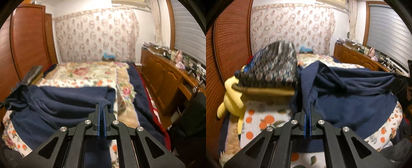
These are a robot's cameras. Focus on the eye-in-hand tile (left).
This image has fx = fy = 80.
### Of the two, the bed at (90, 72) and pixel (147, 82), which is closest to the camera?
bed at (90, 72)

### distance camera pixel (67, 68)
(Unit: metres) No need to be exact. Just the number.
1.30

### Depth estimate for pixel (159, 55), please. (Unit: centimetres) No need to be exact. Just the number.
110

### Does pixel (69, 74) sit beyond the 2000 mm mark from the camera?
no

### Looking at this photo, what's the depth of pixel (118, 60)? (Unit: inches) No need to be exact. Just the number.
80

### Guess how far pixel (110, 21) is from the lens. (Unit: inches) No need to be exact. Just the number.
58

